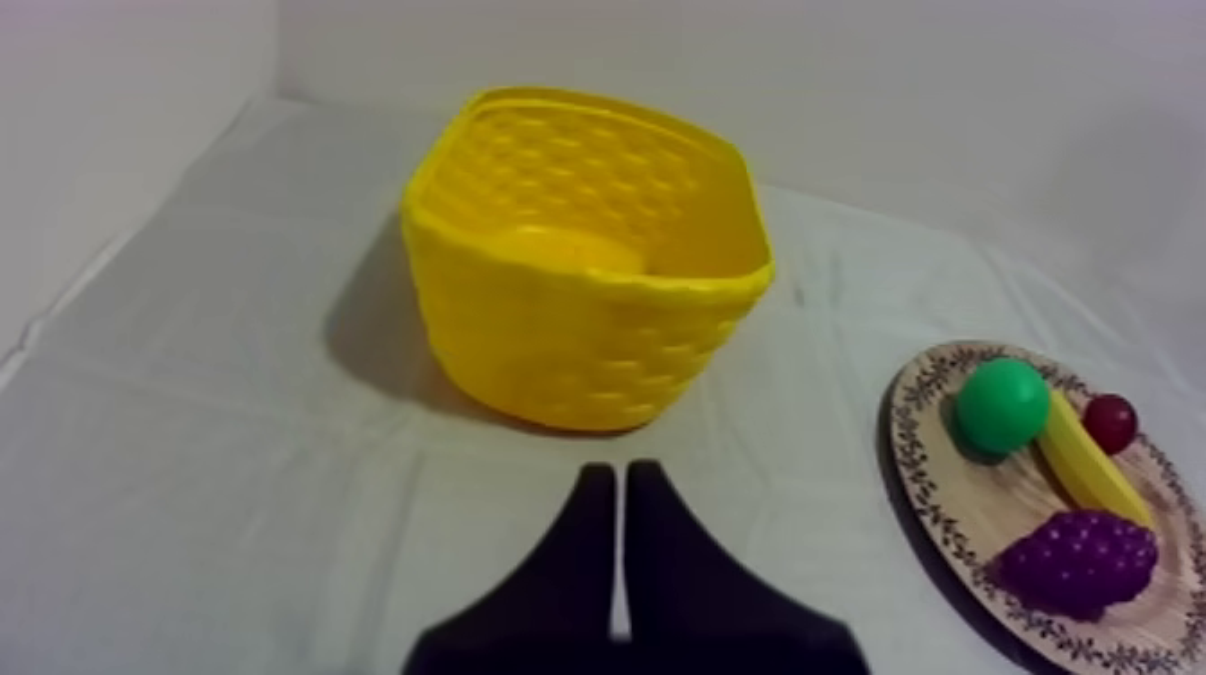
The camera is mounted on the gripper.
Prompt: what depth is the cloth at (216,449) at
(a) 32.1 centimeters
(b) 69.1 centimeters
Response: (a) 32.1 centimeters

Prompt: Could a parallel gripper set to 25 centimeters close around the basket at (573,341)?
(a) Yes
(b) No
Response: (a) Yes

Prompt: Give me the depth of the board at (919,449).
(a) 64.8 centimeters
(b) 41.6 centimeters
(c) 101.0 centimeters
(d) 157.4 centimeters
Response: (b) 41.6 centimeters

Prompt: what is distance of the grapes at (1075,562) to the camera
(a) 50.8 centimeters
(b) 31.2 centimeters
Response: (b) 31.2 centimeters

